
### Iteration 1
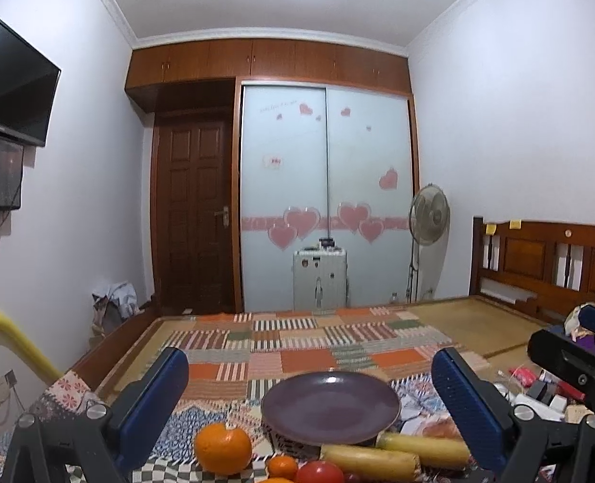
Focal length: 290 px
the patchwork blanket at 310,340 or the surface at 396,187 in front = patchwork blanket at 310,340
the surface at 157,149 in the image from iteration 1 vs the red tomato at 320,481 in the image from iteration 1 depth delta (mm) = 2506

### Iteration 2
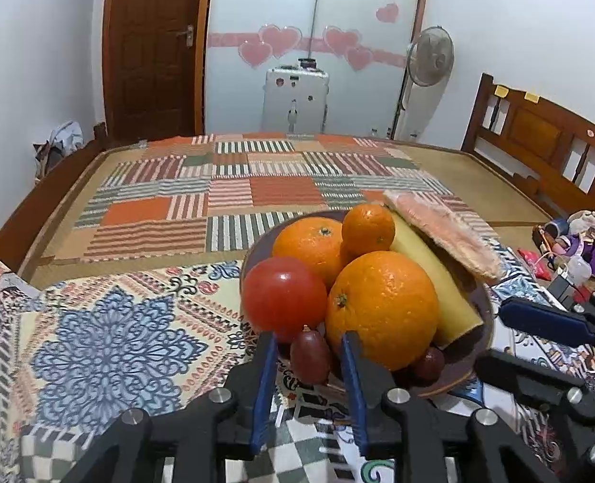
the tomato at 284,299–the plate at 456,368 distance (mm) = 119
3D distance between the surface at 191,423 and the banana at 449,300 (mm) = 159
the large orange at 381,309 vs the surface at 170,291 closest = large orange at 381,309
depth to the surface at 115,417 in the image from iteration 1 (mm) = 65

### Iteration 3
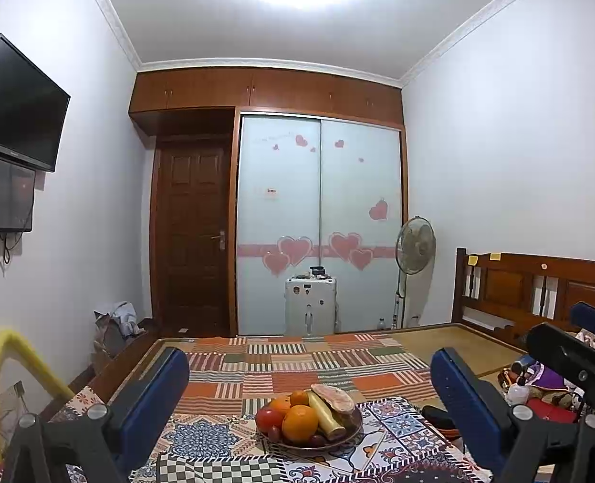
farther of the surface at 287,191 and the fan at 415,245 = surface at 287,191
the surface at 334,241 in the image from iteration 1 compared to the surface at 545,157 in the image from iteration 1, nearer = surface at 545,157 in the image from iteration 1
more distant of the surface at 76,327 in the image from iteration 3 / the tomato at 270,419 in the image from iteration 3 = surface at 76,327 in the image from iteration 3
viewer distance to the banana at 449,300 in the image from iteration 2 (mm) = 163
